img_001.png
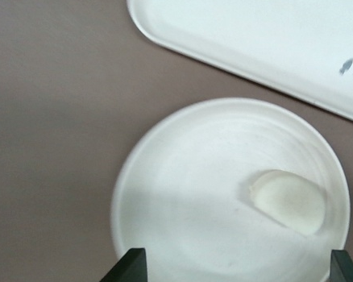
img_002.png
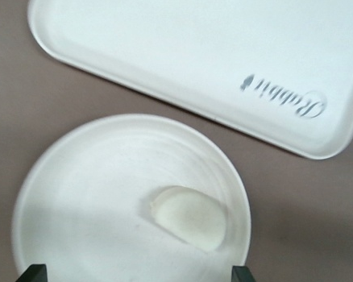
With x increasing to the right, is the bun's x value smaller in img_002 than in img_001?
yes

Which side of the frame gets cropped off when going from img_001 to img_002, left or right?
left

